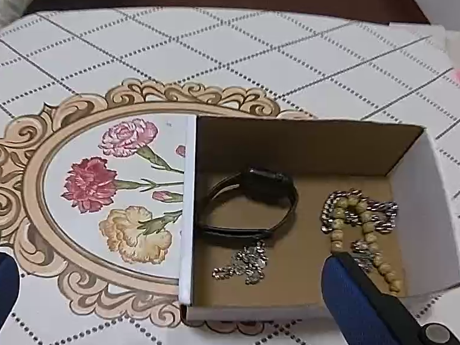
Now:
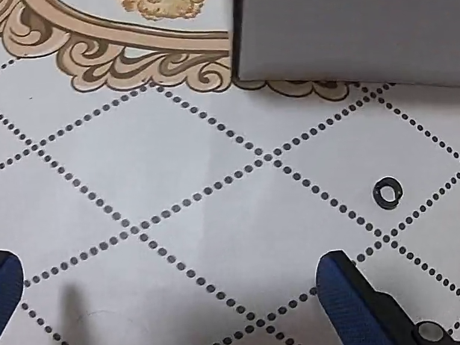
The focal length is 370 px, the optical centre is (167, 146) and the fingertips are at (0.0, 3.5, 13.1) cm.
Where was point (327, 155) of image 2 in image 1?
out of view
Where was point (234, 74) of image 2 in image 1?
[183, 316]
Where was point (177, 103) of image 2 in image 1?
[143, 333]
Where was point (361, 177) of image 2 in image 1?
out of view
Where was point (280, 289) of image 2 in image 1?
out of view
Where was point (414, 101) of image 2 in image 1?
[315, 330]
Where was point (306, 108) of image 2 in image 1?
[230, 340]
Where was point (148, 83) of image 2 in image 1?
[123, 316]
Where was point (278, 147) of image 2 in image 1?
out of view
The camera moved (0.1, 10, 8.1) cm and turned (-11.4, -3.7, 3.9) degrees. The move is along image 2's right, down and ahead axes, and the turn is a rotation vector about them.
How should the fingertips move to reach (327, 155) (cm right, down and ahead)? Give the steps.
In image 1: out of view, so can't triangulate
Depth by eye ≈ 15.3 cm
Right of the camera ≈ 7.1 cm
Down from the camera ≈ 0.4 cm
Offset = (right, down, depth) - fingertips = (7.1, 0.4, 15.3) - (0.0, 3.5, 13.1) = (7.1, -3.1, 2.2) cm
Between the fingers? no
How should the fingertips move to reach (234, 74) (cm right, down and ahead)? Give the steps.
In image 1: (183, 316)
Lens distortion: too large to triangulate
Depth by eye ≈ 16.6 cm
Right of the camera = (x - centre x) × depth / focal length = (234 - 167) × 16.6 / 370 = 3.0 cm
Down from the camera = (y - centre y) × depth / focal length = (74 - 146) × 16.6 / 370 = -3.2 cm
Offset = (right, down, depth) - fingertips = (3.0, -3.2, 16.6) - (0.0, 3.5, 13.1) = (3.0, -6.7, 3.5) cm
Between the fingers? no
